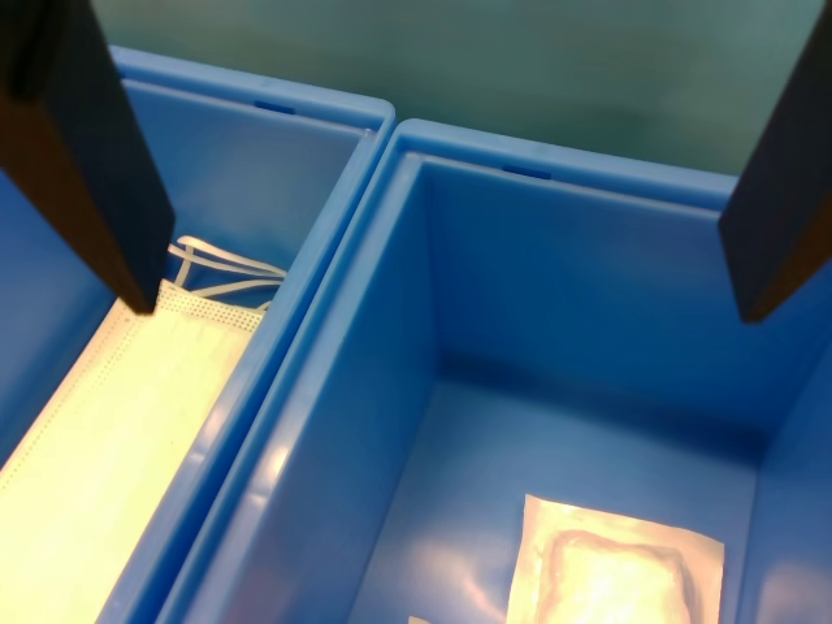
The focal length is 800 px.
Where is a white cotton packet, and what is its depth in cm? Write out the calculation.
Pixel: (593, 566)
Edge pixels: (518, 559), (720, 592)
Span in the image = √((720 − 518)² + (592 − 559)²) = 205 px
True span ≈ 7.0 cm
Distance from the camera = focal length × true span ÷ span in the image = 800 × 7.0 ÷ 205 = 27.3 cm
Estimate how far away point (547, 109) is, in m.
0.34
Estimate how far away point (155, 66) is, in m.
0.29
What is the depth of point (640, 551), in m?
0.28
